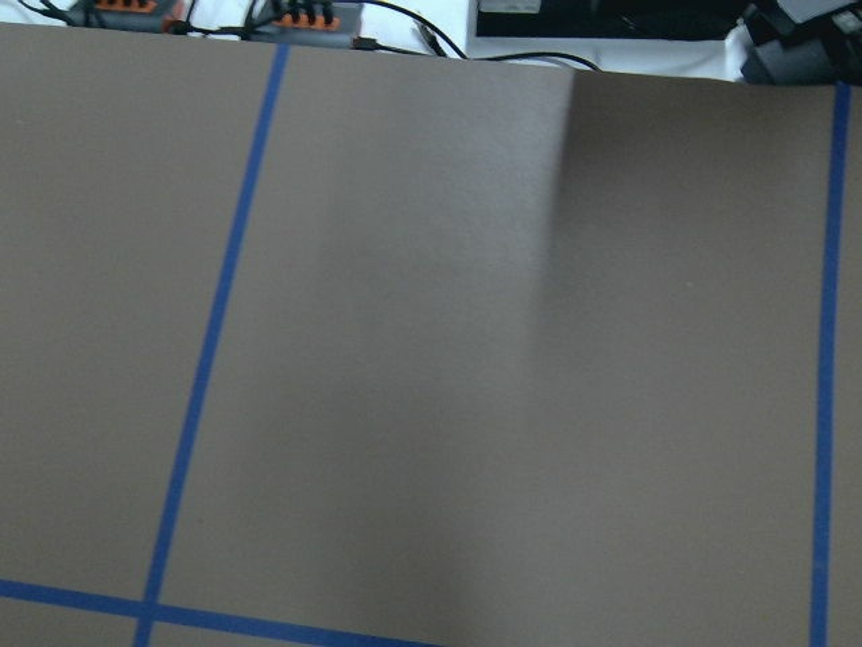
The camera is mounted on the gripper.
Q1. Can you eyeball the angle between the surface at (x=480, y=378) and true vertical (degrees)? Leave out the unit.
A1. 90

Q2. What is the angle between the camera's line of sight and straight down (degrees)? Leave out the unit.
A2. 10

